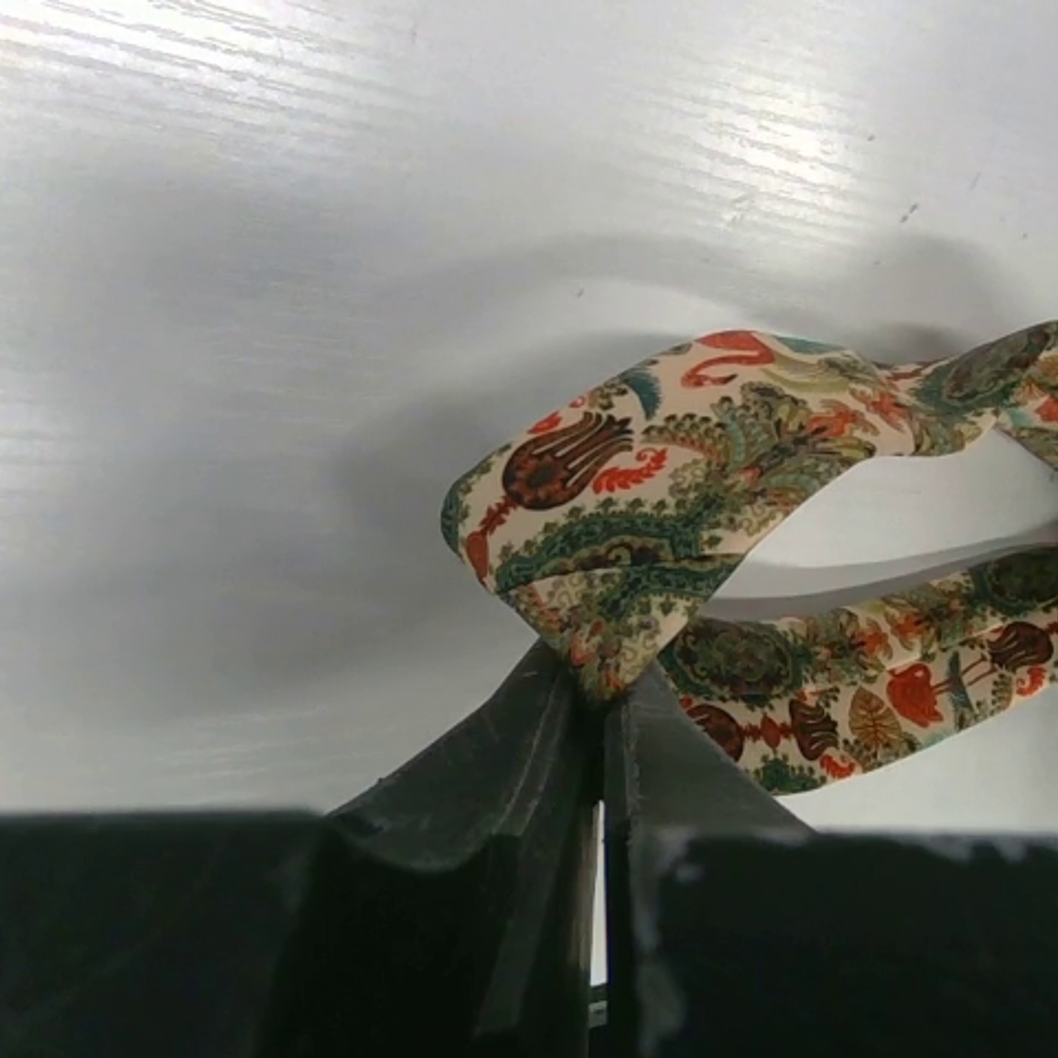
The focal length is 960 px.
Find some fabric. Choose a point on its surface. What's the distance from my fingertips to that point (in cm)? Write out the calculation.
Where the fingertips would meet: pixel (604, 646), depth ≈ 14.9 cm
Fabric: pixel (605, 519), depth ≈ 12.6 cm
Ahead = object depth − fingertip depth = 12.6 − 14.9 = -2.3 cm
Right of the fingertips ≈ 0.1 cm
Down from the fingertips ≈ -1.9 cm
Distance = √(ahead² + right² + down²) = √((-2.3)² + 0.1² + (-1.9)²) = 3.0 cm
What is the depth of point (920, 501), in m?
0.237
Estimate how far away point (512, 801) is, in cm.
8.1
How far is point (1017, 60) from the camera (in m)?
0.207
